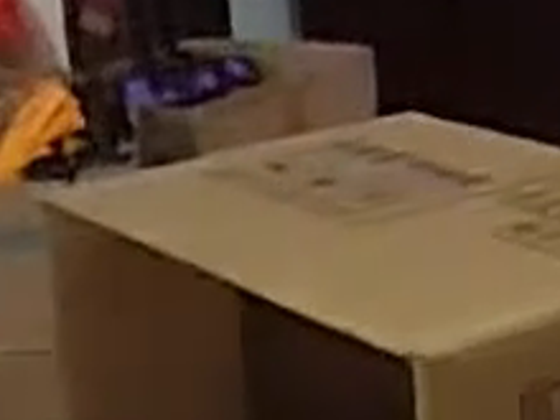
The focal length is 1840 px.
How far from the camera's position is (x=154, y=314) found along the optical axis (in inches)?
44.50

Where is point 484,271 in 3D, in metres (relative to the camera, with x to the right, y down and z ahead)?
(0.099, 0.030, 0.892)

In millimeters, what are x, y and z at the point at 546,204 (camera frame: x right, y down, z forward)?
(139, -3, 960)

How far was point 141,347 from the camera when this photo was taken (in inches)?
44.60

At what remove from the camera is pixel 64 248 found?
3.684ft

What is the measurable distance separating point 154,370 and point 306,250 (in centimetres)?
20.6

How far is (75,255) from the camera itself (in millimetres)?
1124

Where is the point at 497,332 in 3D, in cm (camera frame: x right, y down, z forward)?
(9.9, 5.5, 83.1)

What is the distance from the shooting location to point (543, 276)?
0.876 m

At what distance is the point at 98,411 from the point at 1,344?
0.767 meters

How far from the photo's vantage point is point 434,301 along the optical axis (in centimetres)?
87.2

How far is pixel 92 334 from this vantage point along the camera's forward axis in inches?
44.67

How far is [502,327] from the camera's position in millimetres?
839

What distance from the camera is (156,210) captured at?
1051 mm
